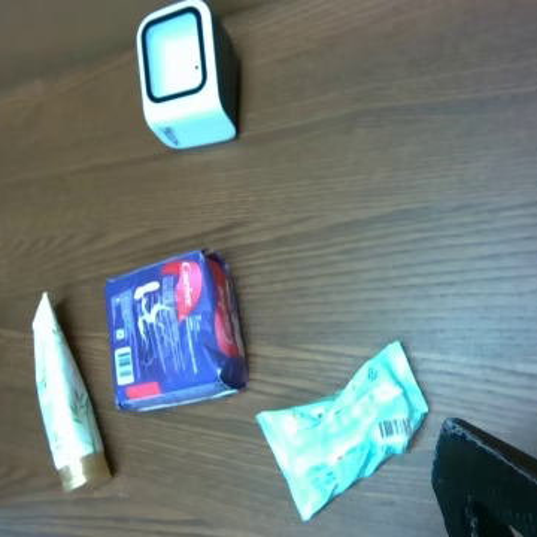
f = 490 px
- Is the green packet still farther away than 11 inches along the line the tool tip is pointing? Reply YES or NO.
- NO
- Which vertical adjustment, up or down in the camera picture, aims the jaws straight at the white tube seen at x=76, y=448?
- Move down in the image.
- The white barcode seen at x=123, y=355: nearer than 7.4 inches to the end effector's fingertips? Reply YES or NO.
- NO
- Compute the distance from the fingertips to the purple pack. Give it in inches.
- Around 13 inches, I'd say.
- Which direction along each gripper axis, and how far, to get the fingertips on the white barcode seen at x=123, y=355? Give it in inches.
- It's 3 inches to the left, 8 inches down and 12 inches forward.
